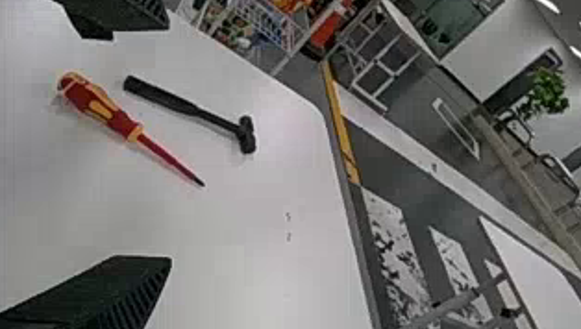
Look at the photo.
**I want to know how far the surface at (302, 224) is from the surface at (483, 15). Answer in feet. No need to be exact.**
Looks like 27 ft.

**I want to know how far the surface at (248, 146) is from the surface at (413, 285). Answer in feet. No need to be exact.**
Looks like 6 ft.

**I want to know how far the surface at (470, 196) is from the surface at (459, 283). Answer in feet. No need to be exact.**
Looks like 6 ft.

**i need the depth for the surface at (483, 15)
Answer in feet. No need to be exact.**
24 ft, roughly.

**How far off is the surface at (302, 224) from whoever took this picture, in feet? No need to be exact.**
2 ft from the camera.

